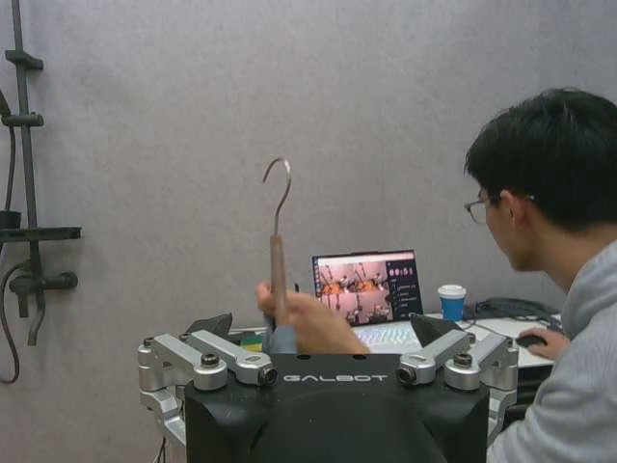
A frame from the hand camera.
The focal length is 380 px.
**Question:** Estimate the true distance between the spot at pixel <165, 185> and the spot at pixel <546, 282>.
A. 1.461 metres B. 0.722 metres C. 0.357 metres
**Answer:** A. 1.461 metres

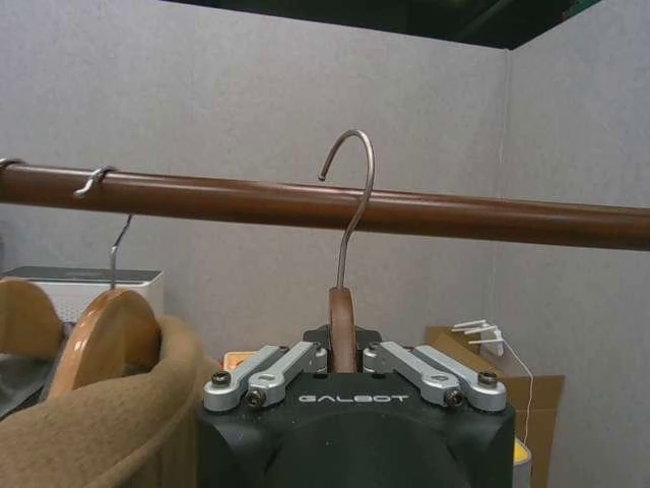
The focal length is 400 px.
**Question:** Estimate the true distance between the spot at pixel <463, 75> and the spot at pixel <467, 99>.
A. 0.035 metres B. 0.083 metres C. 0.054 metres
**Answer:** C. 0.054 metres

